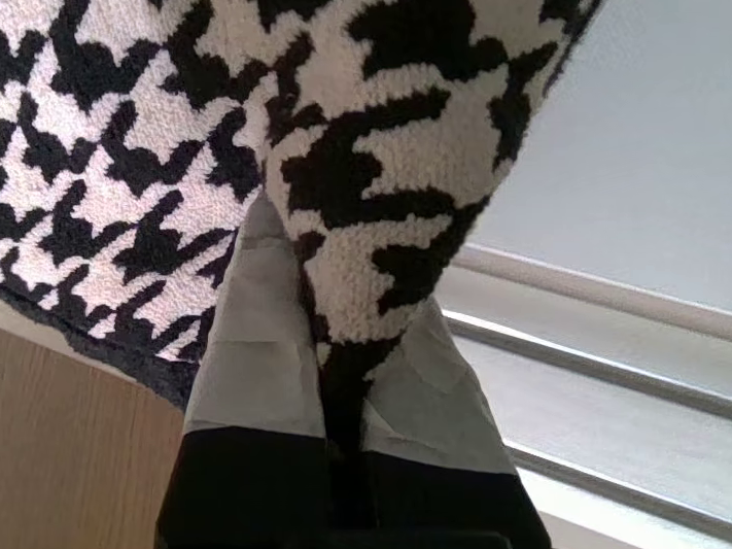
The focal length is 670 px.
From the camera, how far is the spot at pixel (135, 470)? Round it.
36 centimetres
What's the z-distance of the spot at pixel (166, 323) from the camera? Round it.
17 centimetres
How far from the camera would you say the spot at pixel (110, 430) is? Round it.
36 centimetres
